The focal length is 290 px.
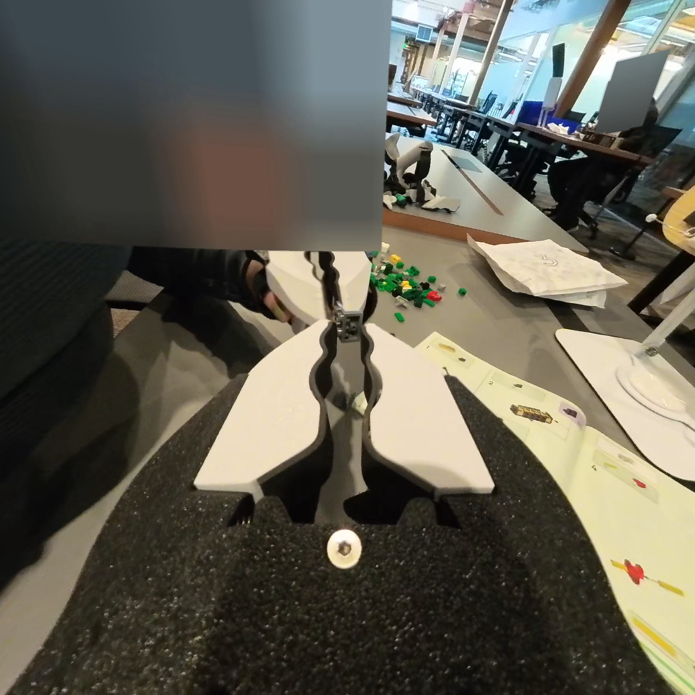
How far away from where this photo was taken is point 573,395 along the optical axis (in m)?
0.35

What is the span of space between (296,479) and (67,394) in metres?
0.26

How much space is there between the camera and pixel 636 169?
2.55m

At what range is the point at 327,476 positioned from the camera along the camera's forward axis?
76 mm

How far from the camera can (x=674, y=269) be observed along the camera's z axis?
1.75 meters

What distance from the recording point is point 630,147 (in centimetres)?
258.1

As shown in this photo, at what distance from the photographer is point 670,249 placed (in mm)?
3471

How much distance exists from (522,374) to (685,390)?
22.9 cm

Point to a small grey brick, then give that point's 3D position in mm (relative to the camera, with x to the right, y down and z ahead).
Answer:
(349, 326), at (1, -10, 144)

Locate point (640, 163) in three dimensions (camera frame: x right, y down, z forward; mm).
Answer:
(2493, -1567, 2478)

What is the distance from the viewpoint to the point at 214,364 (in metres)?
0.29

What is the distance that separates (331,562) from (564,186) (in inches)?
164.77

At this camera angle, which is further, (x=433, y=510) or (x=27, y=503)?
(x=27, y=503)

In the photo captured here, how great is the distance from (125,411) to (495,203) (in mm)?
957

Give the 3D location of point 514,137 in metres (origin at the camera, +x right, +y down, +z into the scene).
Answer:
(1.965, -2.467, 3.423)

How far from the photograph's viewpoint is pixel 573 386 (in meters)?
0.36

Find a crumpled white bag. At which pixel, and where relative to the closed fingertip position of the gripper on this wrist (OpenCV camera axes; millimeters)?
[541,270], offset (323, -118, 343)

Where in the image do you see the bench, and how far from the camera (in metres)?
(526, 331), 0.433 metres

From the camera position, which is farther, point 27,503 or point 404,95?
point 404,95

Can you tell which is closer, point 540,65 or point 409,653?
point 409,653

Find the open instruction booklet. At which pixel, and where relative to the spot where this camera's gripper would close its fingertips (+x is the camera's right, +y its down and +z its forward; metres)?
(564, 451), offset (0.200, 0.106, 0.126)
